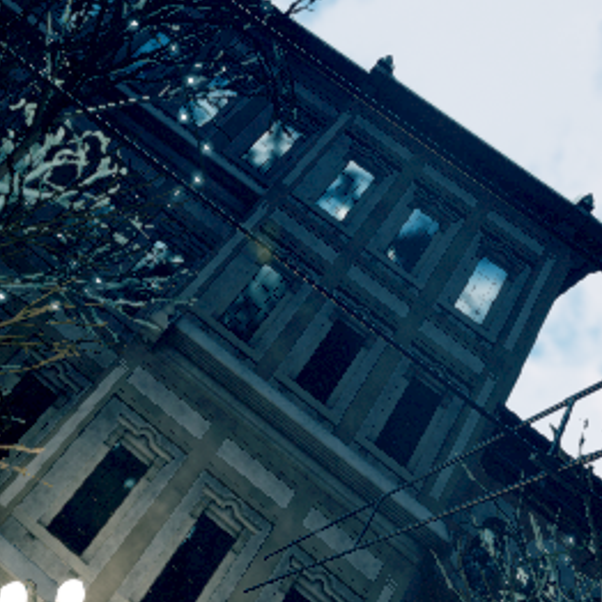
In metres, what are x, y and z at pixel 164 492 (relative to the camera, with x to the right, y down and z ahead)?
(-1.92, 2.59, 11.45)

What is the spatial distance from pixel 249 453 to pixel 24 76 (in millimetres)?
8122

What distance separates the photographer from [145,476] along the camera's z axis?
38.1 feet

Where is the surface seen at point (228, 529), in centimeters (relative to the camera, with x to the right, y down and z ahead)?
(-101, 313, 1166)

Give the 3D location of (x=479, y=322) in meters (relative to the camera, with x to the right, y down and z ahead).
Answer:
(3.32, 0.32, 14.00)

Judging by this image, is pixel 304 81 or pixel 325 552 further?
pixel 304 81

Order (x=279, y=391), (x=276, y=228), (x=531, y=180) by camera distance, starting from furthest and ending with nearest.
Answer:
(x=531, y=180) → (x=276, y=228) → (x=279, y=391)

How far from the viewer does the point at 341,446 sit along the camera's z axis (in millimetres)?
12156

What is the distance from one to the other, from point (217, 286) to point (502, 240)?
5765 mm

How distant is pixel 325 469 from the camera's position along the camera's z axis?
39.6 ft

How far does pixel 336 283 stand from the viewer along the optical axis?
13338 millimetres

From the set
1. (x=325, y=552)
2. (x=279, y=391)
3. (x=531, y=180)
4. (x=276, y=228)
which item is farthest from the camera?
(x=531, y=180)

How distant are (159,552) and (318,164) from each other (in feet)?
23.6

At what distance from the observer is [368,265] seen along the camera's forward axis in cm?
1364

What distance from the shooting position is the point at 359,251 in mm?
13696

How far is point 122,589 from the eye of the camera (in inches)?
437

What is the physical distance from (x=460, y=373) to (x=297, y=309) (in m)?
3.05

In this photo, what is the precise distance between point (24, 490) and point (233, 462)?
2897 mm

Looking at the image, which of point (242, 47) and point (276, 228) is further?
point (242, 47)

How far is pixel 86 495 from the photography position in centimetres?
1138

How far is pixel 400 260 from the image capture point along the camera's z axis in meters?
14.1

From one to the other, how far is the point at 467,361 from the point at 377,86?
581 cm

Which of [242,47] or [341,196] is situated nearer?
[341,196]
